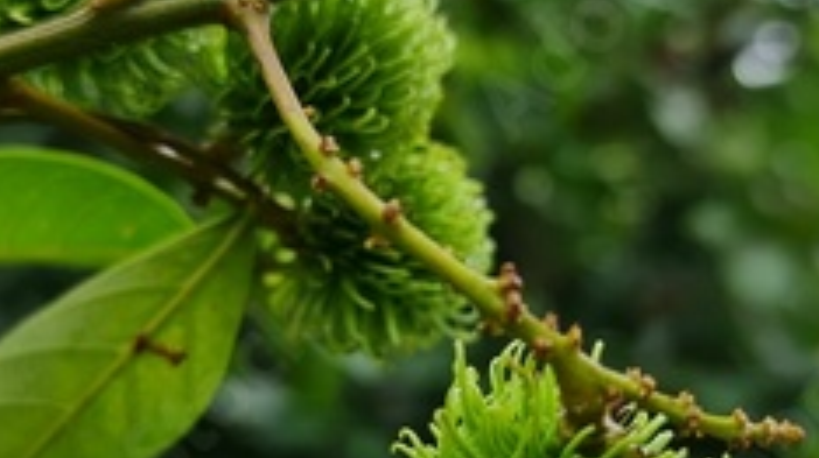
depth order the thin twig seen at [498, 288] vs the green leaf seen at [68, 400] - farther	the green leaf
depth order the spot at pixel [89, 375] vs the spot at pixel [519, 428] - farther	the spot at pixel [89, 375]
the spot at pixel [404, 302] range from camera	49.7 cm
Distance (the spot at pixel [89, 375], the green leaf seen at [68, 400])	0.6 cm
the spot at pixel [323, 71] observed depth	49.1 cm
3D distance between the spot at pixel [323, 71] and the thin twig seen at [498, 288]	11.1 cm
the spot at pixel [404, 302] / the spot at pixel [519, 428] distance	9.6 cm
